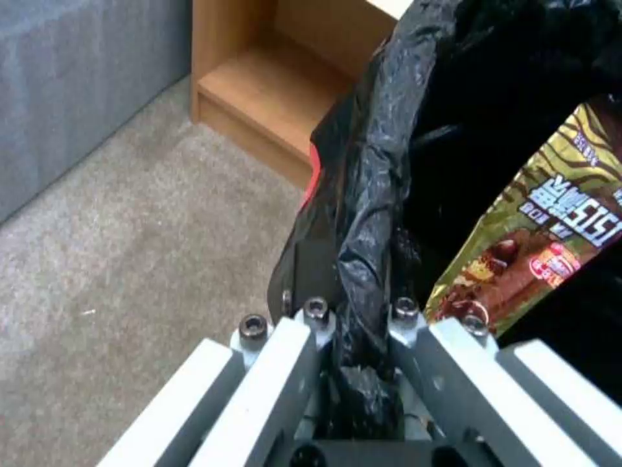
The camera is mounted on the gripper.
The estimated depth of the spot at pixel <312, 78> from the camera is 694 millimeters.
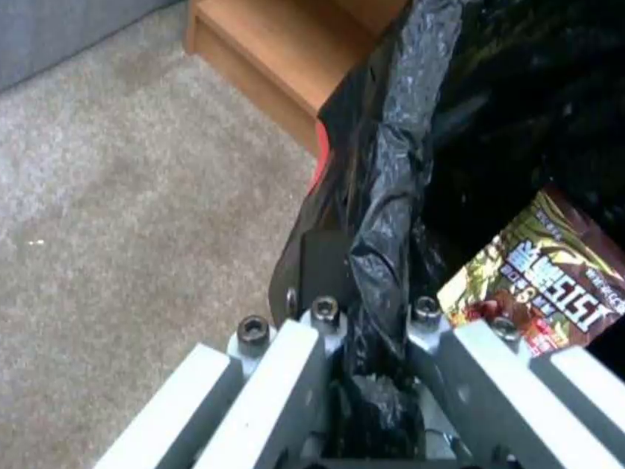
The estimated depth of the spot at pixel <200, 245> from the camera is 433 millimeters.
